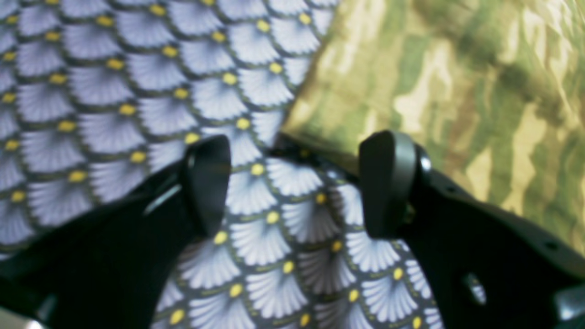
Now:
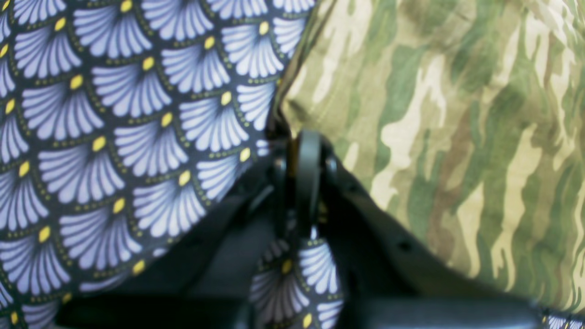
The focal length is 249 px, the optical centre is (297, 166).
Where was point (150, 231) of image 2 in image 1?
hidden
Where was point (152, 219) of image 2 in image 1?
hidden
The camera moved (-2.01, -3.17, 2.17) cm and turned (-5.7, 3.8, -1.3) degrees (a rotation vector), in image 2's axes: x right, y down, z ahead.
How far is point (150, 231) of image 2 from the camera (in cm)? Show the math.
In image 1: hidden, so can't triangulate
Estimated depth ≈ 10.5 cm
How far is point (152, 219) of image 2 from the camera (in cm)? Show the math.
In image 1: hidden, so can't triangulate
Estimated depth ≈ 10.6 cm
